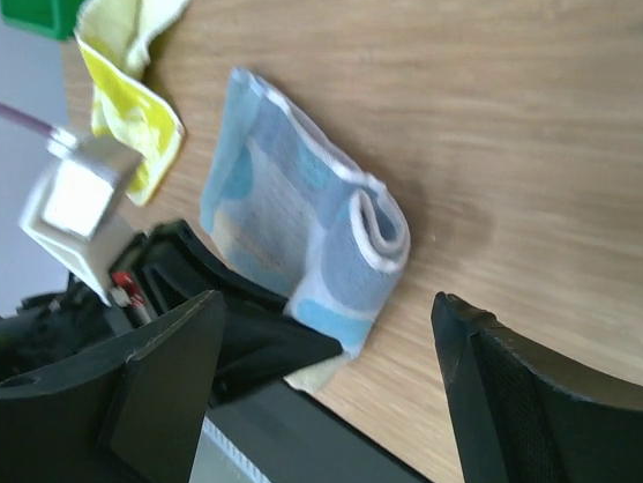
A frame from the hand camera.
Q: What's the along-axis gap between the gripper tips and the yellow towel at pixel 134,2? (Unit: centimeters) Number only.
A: 36.1
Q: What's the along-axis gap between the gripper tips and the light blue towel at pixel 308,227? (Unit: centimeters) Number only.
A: 10.8
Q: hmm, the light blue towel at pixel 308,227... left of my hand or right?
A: left
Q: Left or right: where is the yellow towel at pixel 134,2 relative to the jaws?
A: left
